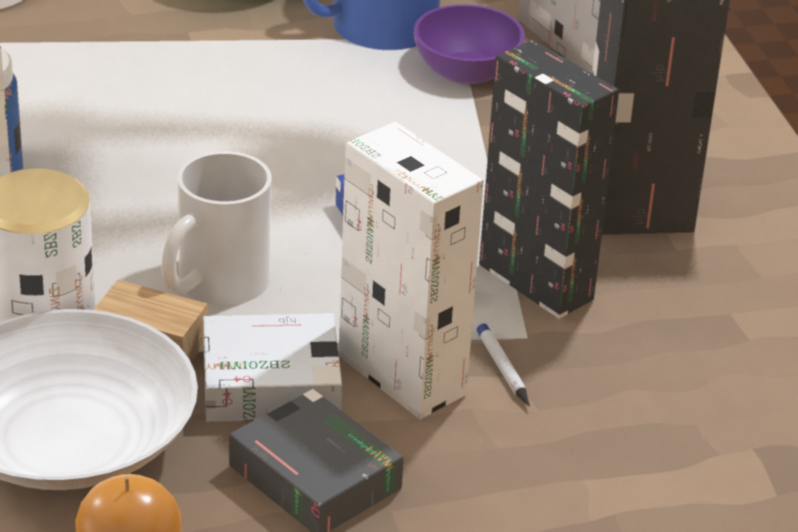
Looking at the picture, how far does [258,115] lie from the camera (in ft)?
5.811

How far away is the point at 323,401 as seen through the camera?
1445 millimetres

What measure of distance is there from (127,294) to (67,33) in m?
0.413

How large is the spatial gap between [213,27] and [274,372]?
50.5cm

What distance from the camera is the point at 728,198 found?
170.7 cm

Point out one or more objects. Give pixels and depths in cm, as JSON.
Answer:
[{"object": "box", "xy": [315, 461], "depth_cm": 139.8}]

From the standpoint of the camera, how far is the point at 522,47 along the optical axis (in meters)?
1.524

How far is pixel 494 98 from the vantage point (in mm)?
1533

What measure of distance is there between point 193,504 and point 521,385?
0.805 feet

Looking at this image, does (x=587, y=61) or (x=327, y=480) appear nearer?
(x=327, y=480)

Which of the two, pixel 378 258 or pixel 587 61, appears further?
pixel 587 61

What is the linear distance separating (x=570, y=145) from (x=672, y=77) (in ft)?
0.435

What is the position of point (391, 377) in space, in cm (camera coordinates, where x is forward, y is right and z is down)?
(148.4, -0.5, 7.5)

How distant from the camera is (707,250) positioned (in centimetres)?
165.0

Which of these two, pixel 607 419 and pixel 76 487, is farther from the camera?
pixel 607 419

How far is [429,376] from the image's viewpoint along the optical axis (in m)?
1.460

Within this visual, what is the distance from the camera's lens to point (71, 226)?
4.795 feet

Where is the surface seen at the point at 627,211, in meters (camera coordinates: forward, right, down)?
(1.649, 0.171, -0.041)
